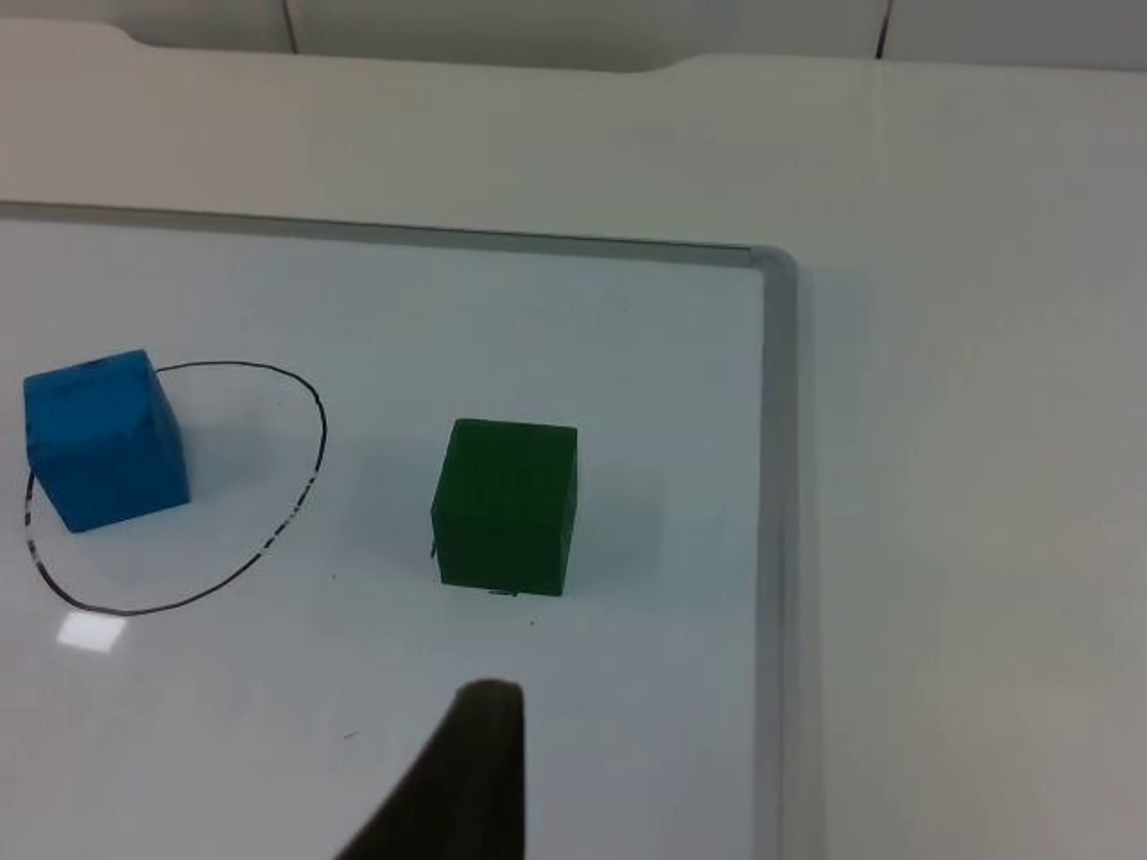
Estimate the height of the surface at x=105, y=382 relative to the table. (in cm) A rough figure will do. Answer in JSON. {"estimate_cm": 5}
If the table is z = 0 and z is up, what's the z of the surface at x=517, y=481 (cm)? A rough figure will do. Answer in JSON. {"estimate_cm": 5}
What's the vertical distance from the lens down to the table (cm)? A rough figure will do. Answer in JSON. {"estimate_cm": 36}
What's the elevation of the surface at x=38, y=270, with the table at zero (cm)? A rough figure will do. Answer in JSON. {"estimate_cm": 0}
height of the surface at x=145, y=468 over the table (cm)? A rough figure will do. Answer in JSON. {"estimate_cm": 3}
